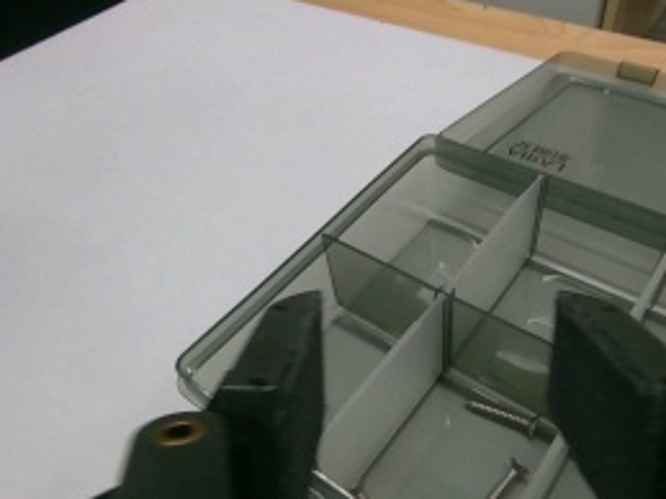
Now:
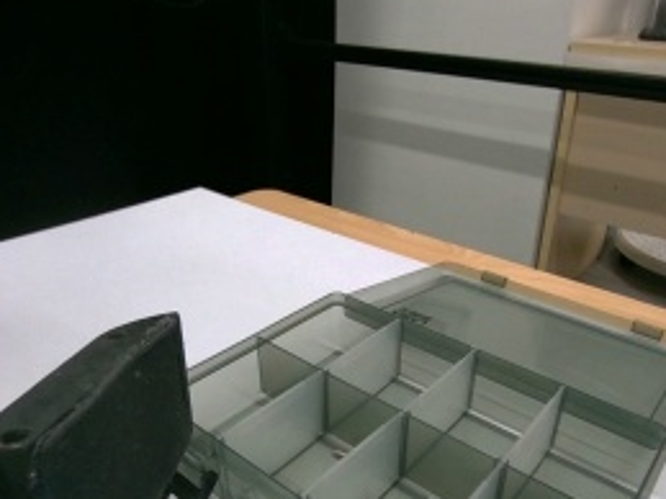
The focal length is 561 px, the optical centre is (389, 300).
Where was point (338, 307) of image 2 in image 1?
[429, 157]
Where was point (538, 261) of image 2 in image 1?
[603, 18]
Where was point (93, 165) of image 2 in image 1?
out of view
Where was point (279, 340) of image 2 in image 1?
[353, 231]
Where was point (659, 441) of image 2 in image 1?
out of view
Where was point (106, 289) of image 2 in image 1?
[89, 152]
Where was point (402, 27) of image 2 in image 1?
out of view
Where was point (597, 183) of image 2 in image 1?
out of view
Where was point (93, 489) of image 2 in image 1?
on the gripper
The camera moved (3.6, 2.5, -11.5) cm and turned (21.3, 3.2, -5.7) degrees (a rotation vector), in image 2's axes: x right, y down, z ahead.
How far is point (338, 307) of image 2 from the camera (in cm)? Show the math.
Same point in image 1: (429, 157)
Lens distortion: small
Without the rotation = (429, 157) rotated by (-21.3, -3.2, 5.7) degrees = (400, 372)
Disparity in y = 372 - 307 = 65 px
Pixels from centre = 372 - 300 = 72 px
Depth = (focal length * move down - pixels from centre * move ahead) / disparity = (561 * 2.5 - 72 * (-11.5)) / 65 = (1402.5 - (-828)) / 65 = 2230.5 / 65 = 34.3 cm
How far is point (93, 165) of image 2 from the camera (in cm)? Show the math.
Same point in image 1: out of view, so can't triangulate
Depth by eye: about 99.5 cm
